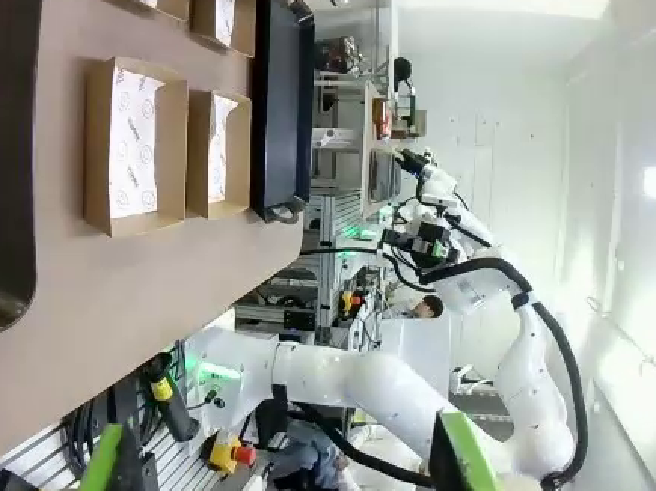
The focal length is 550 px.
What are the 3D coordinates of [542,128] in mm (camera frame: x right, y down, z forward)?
(1970, -1060, 4672)

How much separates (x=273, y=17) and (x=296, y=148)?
0.874 feet

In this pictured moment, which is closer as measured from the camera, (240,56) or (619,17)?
(240,56)

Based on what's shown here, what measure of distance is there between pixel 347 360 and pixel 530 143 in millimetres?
4296

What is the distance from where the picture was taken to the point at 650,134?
3.211 metres

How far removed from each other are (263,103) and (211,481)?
0.809 m

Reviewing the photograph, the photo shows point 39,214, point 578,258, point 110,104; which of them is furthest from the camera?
point 578,258

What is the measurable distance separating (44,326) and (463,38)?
456.9cm

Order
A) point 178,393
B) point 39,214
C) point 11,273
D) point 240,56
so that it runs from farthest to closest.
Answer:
1. point 178,393
2. point 240,56
3. point 39,214
4. point 11,273

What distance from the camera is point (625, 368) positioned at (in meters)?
3.440

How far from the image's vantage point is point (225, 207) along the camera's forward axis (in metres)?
0.696

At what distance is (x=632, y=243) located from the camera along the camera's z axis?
3517 millimetres

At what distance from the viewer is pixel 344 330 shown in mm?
2689

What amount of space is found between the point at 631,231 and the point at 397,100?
6.352 feet

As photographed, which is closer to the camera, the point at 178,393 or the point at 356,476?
the point at 178,393

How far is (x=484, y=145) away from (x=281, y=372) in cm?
423.6

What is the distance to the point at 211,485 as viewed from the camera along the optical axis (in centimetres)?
109.9

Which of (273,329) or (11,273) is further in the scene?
(273,329)

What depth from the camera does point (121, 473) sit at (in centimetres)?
11.2

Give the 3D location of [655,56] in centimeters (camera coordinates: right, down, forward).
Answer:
(221.7, -125.4, 305.8)

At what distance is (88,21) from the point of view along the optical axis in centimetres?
38.4

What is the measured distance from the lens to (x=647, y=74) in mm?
3197

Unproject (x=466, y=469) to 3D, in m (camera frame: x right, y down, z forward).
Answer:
(0.030, 0.047, 0.107)
